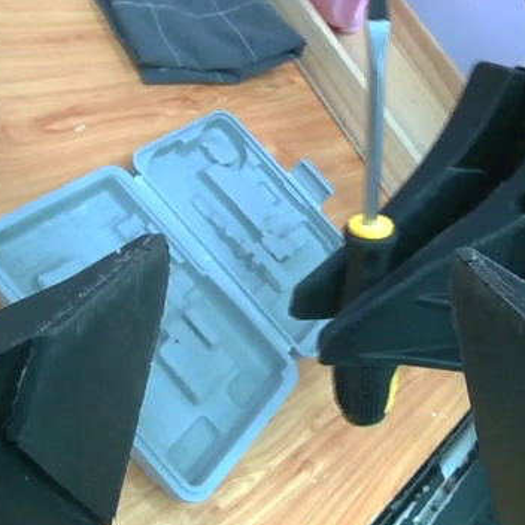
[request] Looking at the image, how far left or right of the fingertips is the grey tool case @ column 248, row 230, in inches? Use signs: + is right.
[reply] -2
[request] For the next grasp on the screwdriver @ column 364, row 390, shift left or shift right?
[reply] right
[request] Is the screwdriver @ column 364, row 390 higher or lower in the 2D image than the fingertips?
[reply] lower
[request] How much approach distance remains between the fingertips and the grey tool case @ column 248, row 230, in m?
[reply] 0.19
